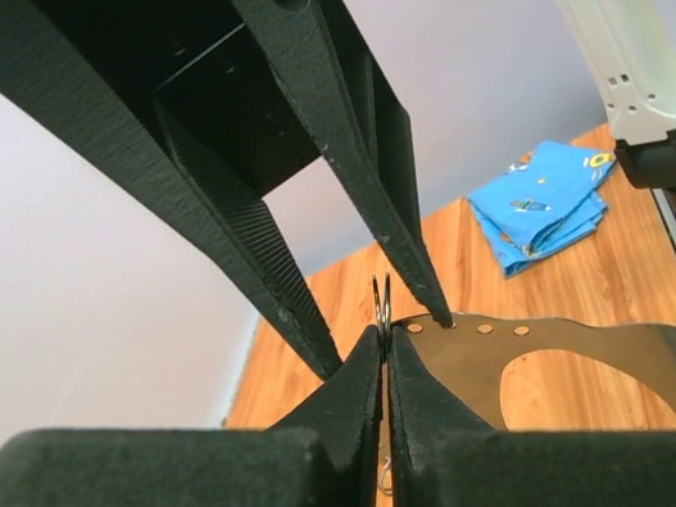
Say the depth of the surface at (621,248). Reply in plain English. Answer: About 23.1 inches from the camera.
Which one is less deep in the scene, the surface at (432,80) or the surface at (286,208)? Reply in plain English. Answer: Should be the surface at (432,80).
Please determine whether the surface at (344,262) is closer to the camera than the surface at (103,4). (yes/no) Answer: no
